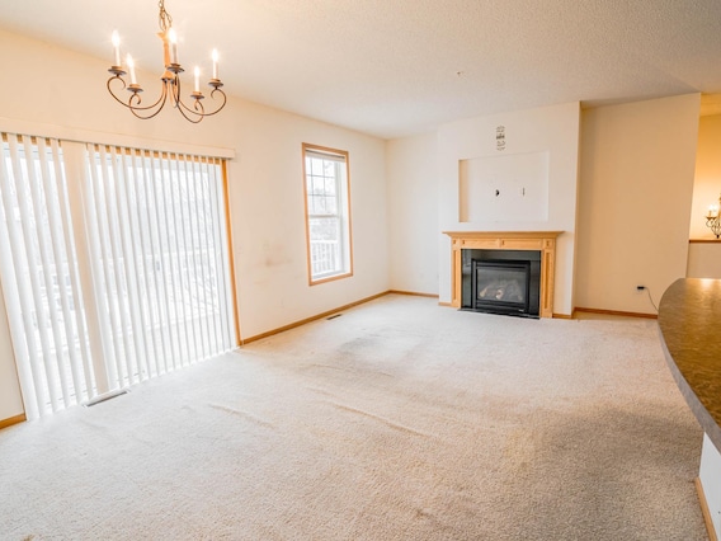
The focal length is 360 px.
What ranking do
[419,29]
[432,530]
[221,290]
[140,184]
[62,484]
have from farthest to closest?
[221,290] → [140,184] → [419,29] → [62,484] → [432,530]

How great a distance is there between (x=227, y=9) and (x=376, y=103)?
2.11 m

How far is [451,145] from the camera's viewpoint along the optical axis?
197 inches

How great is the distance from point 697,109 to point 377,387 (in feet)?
14.9

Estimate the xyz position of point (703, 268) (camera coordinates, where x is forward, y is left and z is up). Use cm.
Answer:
(412, -406, 2)

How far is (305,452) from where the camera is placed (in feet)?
6.93

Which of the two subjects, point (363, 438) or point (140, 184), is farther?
point (140, 184)

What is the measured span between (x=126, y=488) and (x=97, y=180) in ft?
7.10

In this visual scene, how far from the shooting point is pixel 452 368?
314cm

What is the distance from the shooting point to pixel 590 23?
2417 millimetres

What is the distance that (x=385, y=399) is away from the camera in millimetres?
2670

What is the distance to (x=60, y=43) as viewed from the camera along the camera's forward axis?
8.60ft

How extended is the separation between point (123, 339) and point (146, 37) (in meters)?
2.27

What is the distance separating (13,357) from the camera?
2594 mm

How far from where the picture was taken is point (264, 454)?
2.12 metres

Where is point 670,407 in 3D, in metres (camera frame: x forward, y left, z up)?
(2.35, -2.08, -0.91)

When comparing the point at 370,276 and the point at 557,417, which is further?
the point at 370,276

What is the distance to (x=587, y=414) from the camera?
233 cm

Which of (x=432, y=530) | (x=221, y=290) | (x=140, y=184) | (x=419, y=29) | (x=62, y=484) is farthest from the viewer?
(x=221, y=290)

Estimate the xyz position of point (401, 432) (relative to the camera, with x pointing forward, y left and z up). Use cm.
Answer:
(225, -26, -100)

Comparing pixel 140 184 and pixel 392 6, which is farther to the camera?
pixel 140 184

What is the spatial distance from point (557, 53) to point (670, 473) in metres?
2.97

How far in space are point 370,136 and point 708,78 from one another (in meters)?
3.99
